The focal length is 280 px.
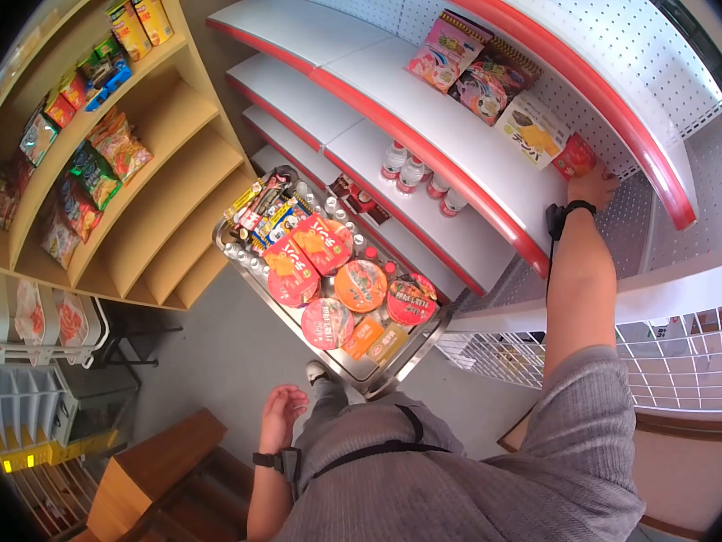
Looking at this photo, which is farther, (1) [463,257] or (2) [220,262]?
(2) [220,262]

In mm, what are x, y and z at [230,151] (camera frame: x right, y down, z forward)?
(-530, -474, 950)

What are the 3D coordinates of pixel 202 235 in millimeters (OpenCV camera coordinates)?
(-796, -174, 1221)

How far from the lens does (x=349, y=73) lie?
52.4 centimetres

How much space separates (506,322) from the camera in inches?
26.02

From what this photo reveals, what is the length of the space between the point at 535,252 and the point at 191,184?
113.8 centimetres

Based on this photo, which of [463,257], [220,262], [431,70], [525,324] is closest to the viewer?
[431,70]

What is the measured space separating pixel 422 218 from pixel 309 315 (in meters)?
0.43

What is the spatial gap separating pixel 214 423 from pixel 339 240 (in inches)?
54.41

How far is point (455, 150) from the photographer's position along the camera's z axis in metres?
0.50

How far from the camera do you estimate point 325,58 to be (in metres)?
0.52

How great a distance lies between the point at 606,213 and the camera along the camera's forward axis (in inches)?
20.12

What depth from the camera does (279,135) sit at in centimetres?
116.8

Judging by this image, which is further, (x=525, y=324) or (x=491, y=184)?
(x=525, y=324)

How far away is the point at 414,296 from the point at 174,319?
1.46 m

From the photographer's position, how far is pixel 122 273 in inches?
32.00

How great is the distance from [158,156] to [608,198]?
4.064 feet

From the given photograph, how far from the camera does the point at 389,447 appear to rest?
0.40 metres

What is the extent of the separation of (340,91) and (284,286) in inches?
19.34

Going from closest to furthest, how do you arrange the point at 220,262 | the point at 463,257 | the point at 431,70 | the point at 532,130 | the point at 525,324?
the point at 532,130 < the point at 431,70 < the point at 525,324 < the point at 463,257 < the point at 220,262

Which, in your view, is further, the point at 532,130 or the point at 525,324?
the point at 525,324

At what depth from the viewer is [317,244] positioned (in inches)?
27.63

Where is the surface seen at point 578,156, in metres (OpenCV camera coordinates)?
(0.476, -0.251, 0.432)
